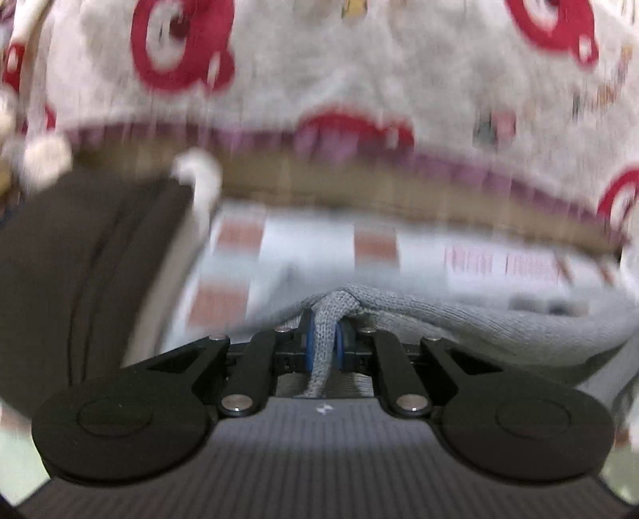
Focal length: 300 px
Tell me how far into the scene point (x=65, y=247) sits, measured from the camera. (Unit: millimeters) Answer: approximately 213 millimeters
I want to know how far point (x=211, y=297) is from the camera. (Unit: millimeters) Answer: approximately 356 millimeters
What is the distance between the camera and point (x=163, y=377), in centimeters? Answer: approximately 6.6 centimeters
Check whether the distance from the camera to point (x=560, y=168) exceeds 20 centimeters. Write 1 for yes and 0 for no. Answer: 1
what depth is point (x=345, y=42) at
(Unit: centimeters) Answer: approximately 33.0 centimeters
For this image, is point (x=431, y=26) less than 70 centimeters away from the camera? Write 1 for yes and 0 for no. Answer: 1
